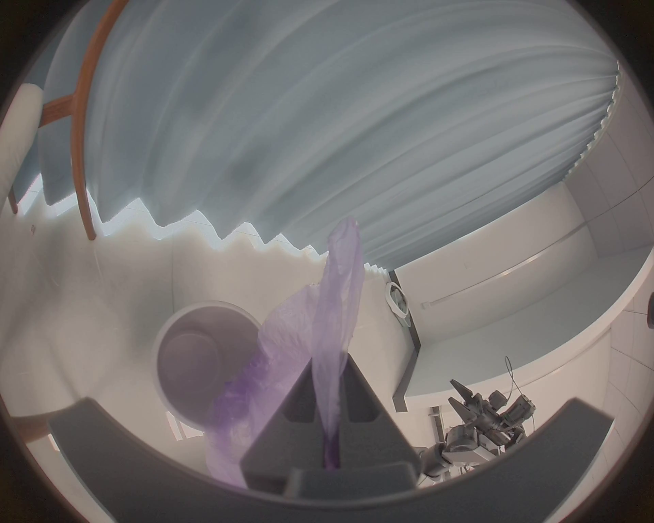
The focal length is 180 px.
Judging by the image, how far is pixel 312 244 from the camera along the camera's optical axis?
3.017ft

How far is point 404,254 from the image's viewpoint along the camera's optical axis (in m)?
1.49

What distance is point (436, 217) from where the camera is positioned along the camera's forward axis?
95.4 cm

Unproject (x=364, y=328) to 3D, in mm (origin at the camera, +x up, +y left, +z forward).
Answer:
(-441, -246, 1102)

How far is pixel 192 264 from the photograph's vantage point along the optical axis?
1.524 ft

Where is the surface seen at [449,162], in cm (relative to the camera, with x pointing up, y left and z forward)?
(37.9, -46.6, 53.1)

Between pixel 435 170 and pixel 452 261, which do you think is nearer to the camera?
pixel 435 170

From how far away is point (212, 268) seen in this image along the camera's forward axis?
0.52m

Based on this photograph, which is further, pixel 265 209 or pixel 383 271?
pixel 383 271

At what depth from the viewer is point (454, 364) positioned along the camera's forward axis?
108.5 cm

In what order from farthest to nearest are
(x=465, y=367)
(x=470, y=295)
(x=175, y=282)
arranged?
(x=470, y=295)
(x=465, y=367)
(x=175, y=282)

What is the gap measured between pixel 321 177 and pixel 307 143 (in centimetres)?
18.9

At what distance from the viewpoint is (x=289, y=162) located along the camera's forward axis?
1.170 feet

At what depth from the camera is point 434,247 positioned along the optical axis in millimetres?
1544

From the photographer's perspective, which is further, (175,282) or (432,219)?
(432,219)

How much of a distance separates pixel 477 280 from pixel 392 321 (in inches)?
40.97

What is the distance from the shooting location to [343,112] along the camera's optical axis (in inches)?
11.17

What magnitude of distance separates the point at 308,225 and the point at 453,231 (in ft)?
4.05

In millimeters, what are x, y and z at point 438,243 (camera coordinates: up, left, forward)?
(171, -1043, 1467)

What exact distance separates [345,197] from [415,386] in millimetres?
1350

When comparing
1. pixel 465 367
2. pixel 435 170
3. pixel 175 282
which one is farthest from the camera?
pixel 465 367

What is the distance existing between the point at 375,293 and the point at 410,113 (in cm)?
132.6

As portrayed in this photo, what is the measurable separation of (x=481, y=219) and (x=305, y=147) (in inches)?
64.15
